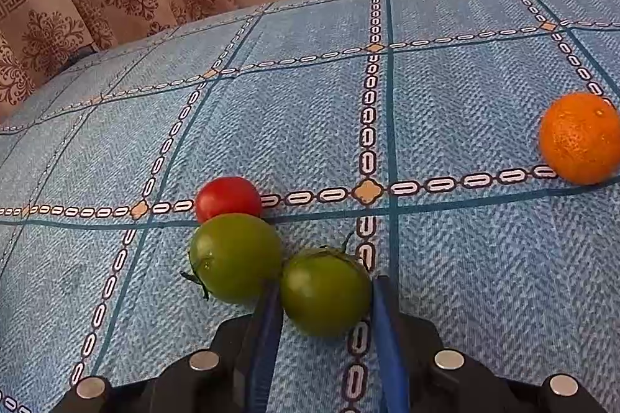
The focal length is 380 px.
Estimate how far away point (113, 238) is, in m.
0.187
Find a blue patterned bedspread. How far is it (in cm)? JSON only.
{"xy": [486, 278], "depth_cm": 12.6}
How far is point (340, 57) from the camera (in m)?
0.249
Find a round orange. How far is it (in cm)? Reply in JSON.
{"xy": [583, 136], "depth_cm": 12.0}
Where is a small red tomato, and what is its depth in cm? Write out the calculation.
Pixel: (229, 199)
Opposite edges: (194, 201), (259, 194)
Size in pixels = sqrt((259 - 194)^2 + (201 - 194)^2) = 65 px
Actual size: about 2.9 cm
Depth = focal length * actual size / size in pixels = 380 * 2.9 / 65 = 17.0 cm
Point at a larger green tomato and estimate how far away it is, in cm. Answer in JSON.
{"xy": [235, 258], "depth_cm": 12.8}
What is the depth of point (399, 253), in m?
0.142
